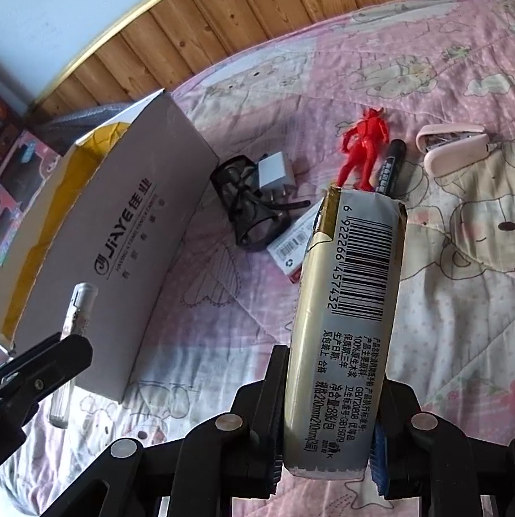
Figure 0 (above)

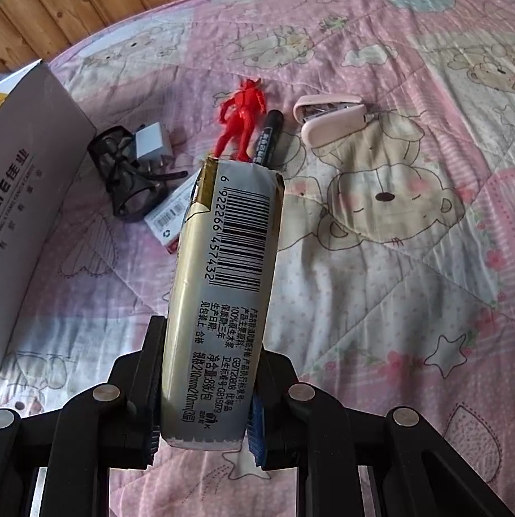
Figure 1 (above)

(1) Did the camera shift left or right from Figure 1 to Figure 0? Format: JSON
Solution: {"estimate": "left"}
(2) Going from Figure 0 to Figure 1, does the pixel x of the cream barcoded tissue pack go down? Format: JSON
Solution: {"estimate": "yes"}
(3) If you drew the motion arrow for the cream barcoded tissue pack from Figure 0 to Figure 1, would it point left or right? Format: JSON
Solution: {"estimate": "left"}
